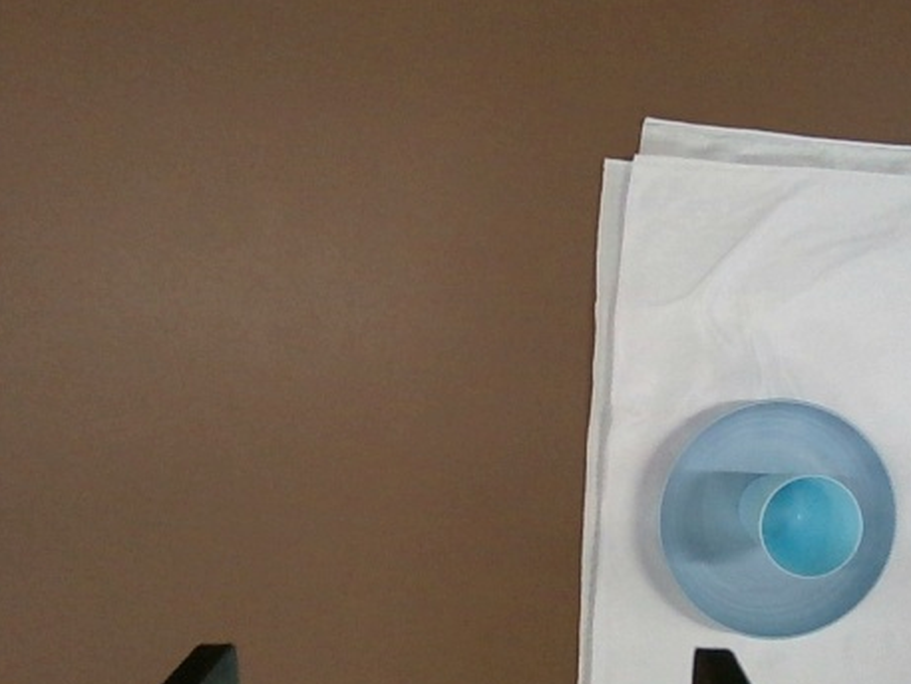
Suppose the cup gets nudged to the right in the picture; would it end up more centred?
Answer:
no
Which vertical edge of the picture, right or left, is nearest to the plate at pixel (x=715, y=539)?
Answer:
right
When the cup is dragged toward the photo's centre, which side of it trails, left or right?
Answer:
right
